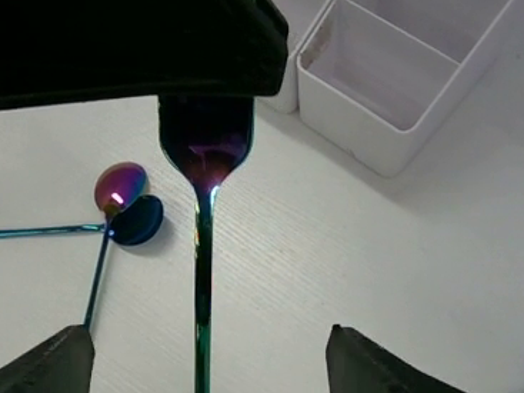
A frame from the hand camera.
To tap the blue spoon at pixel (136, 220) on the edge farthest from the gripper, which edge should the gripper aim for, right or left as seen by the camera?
left
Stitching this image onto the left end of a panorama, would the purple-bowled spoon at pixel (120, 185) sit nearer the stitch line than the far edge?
no
